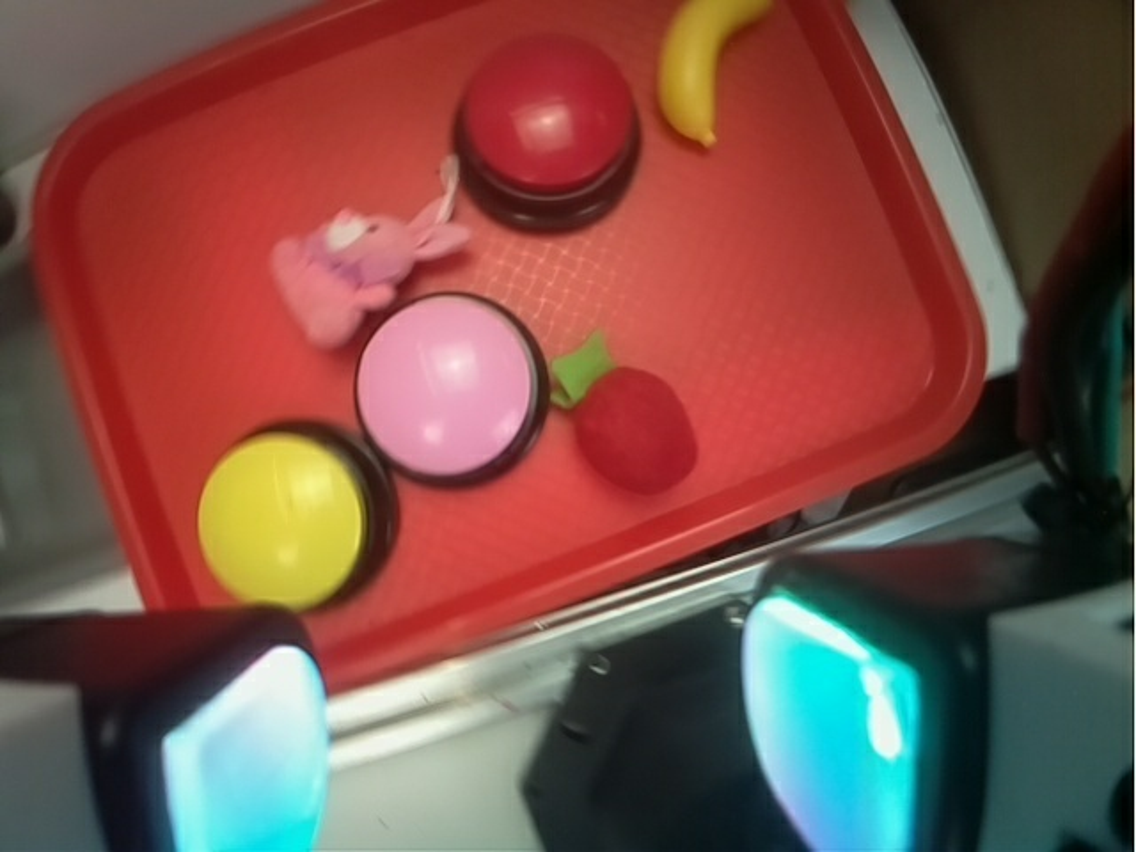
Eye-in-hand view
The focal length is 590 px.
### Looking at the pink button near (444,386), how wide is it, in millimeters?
About 77 millimeters

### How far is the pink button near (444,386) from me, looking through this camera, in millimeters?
About 236 millimeters

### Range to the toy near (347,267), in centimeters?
About 24.1 centimeters

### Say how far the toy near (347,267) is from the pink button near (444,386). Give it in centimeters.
About 6.6 centimeters

